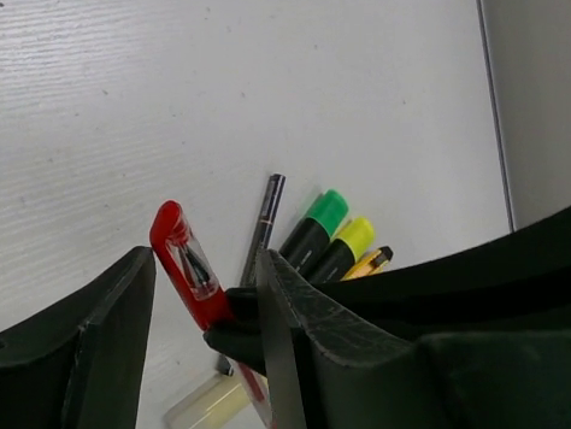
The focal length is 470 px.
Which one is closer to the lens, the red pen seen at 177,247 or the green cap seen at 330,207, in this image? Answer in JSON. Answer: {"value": "red pen"}
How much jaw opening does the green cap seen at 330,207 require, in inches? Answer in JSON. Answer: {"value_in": 1}
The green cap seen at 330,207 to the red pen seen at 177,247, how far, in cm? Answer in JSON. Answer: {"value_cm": 23}
